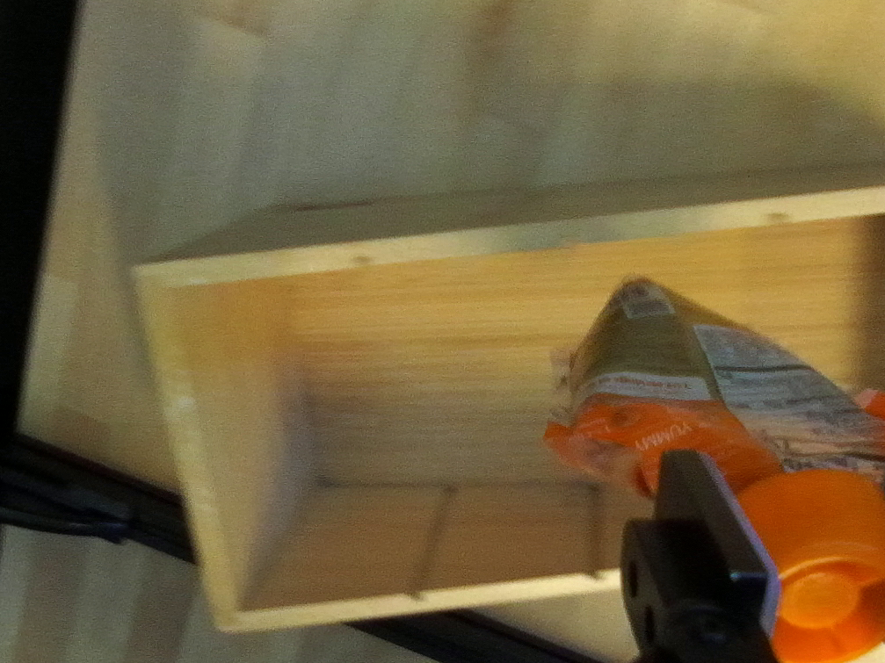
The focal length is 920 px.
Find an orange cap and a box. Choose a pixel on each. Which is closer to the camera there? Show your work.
Orange cap: at (822, 515), depth ≈ 14.9 cm
Box: at (359, 324), depth ≈ 37.9 cm
Depths: 14.9 < 37.9
Closer: orange cap
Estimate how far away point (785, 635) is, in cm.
15.3
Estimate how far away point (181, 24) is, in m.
0.353
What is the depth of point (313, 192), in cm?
37.0
